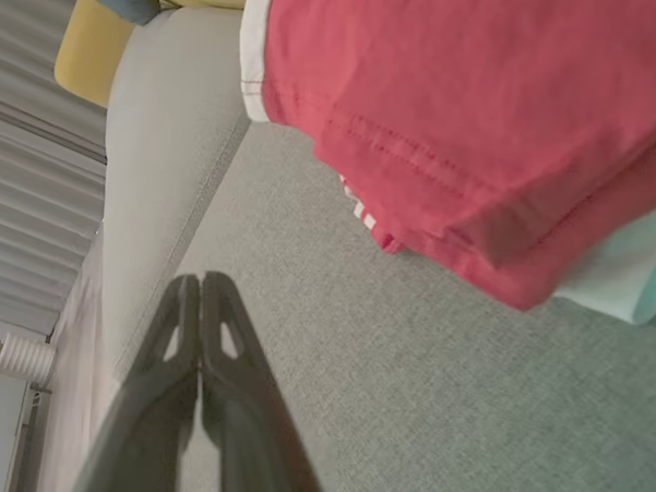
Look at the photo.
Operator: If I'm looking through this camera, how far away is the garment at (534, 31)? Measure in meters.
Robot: 0.139m
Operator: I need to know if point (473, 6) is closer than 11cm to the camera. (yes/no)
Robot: no
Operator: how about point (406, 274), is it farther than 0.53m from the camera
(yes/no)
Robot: no
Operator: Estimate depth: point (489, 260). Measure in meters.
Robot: 0.139m
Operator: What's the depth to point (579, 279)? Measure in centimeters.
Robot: 15.6cm
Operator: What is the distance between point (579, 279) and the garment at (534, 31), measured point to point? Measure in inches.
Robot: 2.5in
